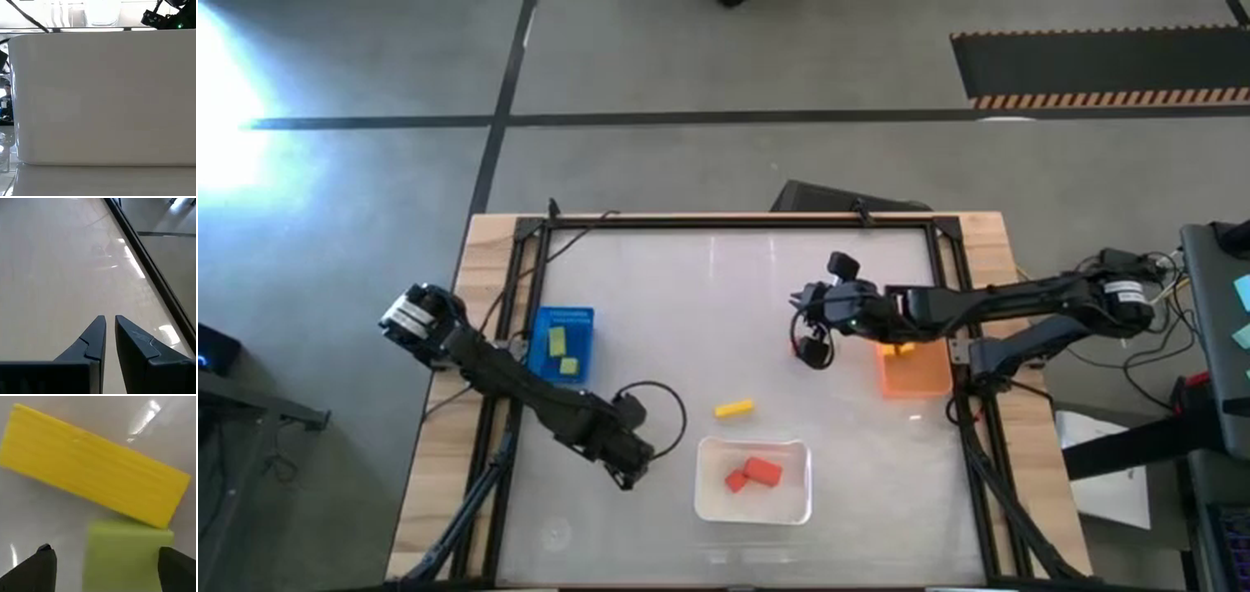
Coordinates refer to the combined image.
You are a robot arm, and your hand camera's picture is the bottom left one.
[request] which of the yellow block @ (90,464) and the point at (39,583) does the camera see from farther away
[A] the point at (39,583)
[B] the yellow block @ (90,464)
[reply] B
[request] How far is the light green block @ (122,556) from me, looking through this camera?
[A] 10.6 cm
[B] 5.4 cm
[C] 2.7 cm
[reply] A
[request] Depth to the point at (195,566), please.
[A] 0.9 cm
[B] 4.1 cm
[C] 8.5 cm
[D] 2.0 cm
[reply] C
[request] From where this photo was taken, how far away is the point at (119,591)?
[A] 33.1 cm
[B] 10.9 cm
[C] 57.7 cm
[D] 19.0 cm
[reply] B
[request] Need depth of the point at (94,549) from the camera.
[A] 10.4 cm
[B] 22.4 cm
[reply] A
[request] The point at (141,486) closer than 4 cm to the lens?
[A] Yes
[B] No
[reply] B
